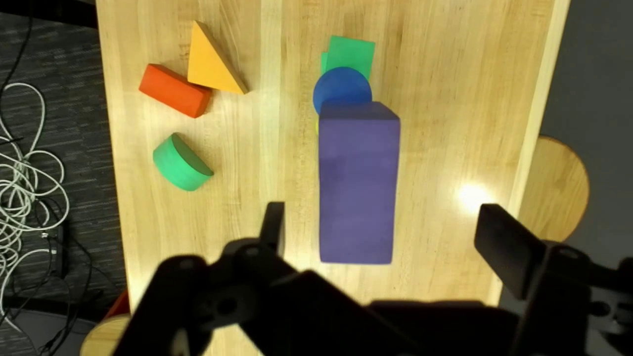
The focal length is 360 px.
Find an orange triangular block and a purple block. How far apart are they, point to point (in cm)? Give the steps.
Orange triangular block: at (211, 73), depth: about 44.8 cm
Purple block: at (359, 126), depth: about 16.6 cm
Gap across the image: about 18.3 cm
Depth gap = 44.8 - 16.6 = 28.2 cm
Straight-line distance = sqrt(gap across the image^2 + depth gap^2) = sqrt(18.3^2 + 28.2^2) = 33.6 cm
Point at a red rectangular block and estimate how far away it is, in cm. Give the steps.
Pixel: (165, 85)
Edges: (167, 105), (182, 75)
Apparent span = sqrt((182 - 167)^2 + (105 - 75)^2) = 34 px
True span: about 4.3 cm
Depth = focal length * true span / apparent span = 360 * 4.3 / 34 = 45.5 cm
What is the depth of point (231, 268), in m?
0.11
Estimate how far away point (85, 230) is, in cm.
141.9
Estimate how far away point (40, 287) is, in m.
1.46
